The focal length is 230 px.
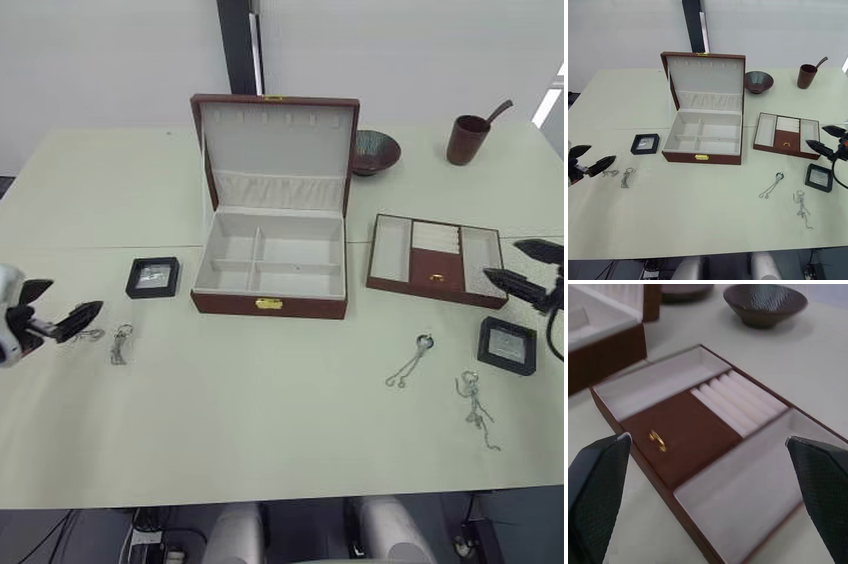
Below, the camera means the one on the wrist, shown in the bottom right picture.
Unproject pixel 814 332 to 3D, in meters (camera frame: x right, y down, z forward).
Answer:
(0.189, -0.163, 0.414)

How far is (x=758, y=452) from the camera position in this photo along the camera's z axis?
0.228 m

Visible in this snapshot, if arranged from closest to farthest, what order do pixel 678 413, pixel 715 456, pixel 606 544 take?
pixel 606 544
pixel 715 456
pixel 678 413

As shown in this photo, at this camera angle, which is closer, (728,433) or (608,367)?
(728,433)

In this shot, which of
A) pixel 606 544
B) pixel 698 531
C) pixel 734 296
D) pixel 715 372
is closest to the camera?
pixel 606 544

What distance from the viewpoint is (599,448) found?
0.240ft

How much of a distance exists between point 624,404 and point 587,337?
81mm

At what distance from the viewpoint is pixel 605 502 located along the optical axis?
0.070 m

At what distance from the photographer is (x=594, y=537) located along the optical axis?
0.063 metres

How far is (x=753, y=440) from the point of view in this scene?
0.218m

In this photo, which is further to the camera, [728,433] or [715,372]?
[715,372]

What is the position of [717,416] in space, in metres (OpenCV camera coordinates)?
(0.009, -0.007, 0.222)

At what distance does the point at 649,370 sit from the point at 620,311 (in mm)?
96

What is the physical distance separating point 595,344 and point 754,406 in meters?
0.184

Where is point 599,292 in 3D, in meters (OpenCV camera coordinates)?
(-0.153, -0.185, 0.308)

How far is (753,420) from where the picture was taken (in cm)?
22.2

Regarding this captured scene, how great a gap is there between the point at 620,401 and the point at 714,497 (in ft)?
0.506

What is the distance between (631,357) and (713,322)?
192mm

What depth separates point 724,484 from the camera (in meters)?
0.202

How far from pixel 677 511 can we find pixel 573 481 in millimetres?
118

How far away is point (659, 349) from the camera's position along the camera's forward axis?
1.101 feet

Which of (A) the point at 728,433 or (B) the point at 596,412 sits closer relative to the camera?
(A) the point at 728,433

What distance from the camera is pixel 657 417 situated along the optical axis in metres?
0.212
